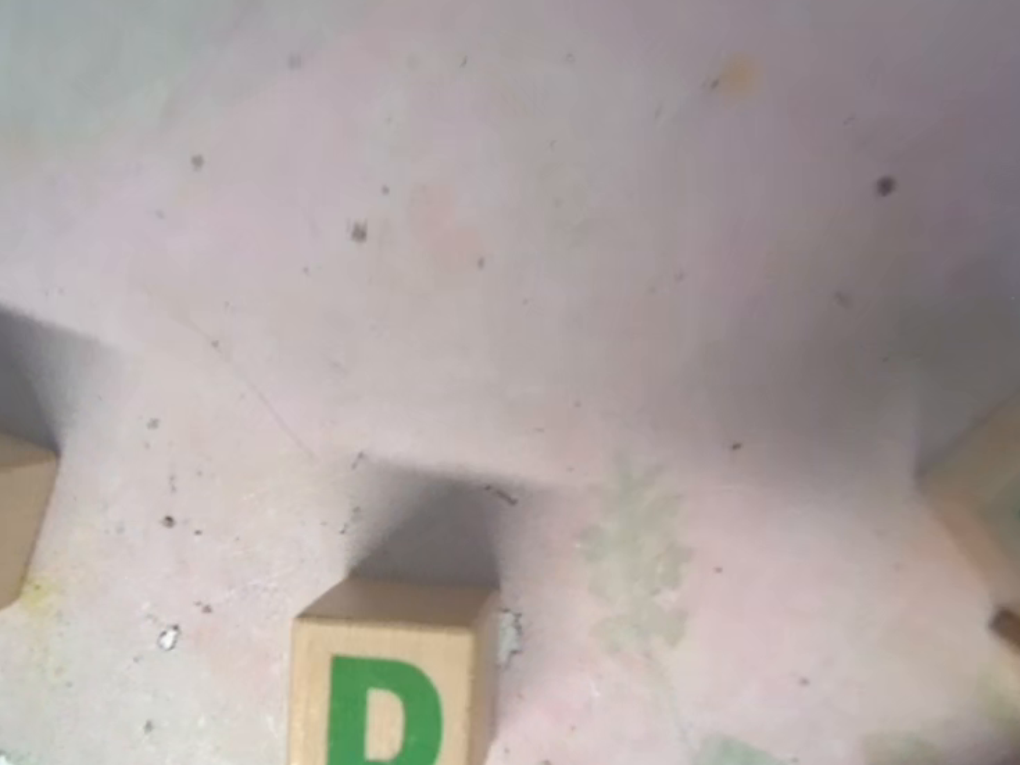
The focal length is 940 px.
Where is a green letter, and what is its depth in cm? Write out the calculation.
Location: (361, 675)
Opposite edges: (328, 721), (443, 729)
Size in the image = sqrt((443 - 328)**2 + (729 - 721)**2) = 115 px
Physical size ~ 1.8 cm
Distance from the camera = focal length * physical size / size in the image = 940 * 1.8 / 115 = 14.7 cm
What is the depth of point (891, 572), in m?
0.18
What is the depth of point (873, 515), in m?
0.17
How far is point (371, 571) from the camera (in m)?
0.18
